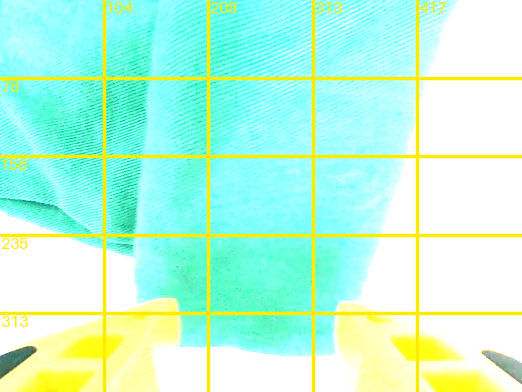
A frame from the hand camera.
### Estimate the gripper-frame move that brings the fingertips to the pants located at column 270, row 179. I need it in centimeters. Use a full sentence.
I can touch the pants located at column 270, row 179 with my fingertips by moving 0.4 cm right, 2.8 cm up and 3.7 cm forward.

